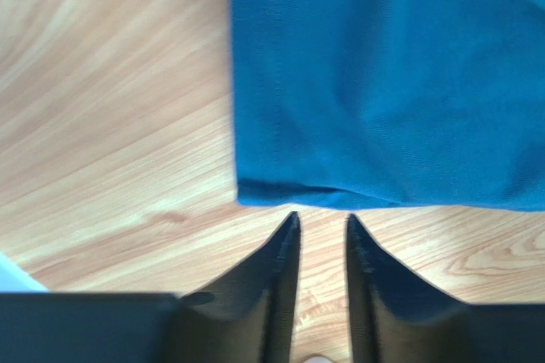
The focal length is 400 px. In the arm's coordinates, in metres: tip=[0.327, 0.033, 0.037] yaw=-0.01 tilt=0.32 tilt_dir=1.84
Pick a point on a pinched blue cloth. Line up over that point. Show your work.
Pinched blue cloth: at (465, 75)
Going straight down, the gripper lands at: (329, 179)
Gap right in the picture ~ 0.049 m
Gap up in the picture ~ 0.048 m
Picture right, in the arm's axes = (cos(yaw), sin(yaw)) = (cos(-0.01), sin(-0.01)) = (1.000, -0.010)
Picture up, in the arm's axes = (-sin(yaw), cos(yaw)) = (0.010, 1.000)
Move = gap right * picture right + gap up * picture up = 0.049 * (1.000, -0.010) + 0.048 * (0.010, 1.000) = (0.049, 0.048) m
Target = tip + move = (0.327, 0.033) + (0.049, 0.048) = (0.376, 0.081) m
Length of the move = sqrt(0.049**2 + 0.048**2) = 0.069 m
Lined up before moving (within 0.02 m)? 0.069 >= 0.02, so no
